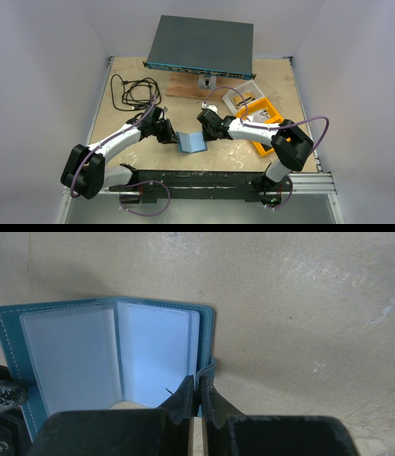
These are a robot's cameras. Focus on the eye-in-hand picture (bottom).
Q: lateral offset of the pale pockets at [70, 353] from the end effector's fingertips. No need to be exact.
Should be 9 cm left.
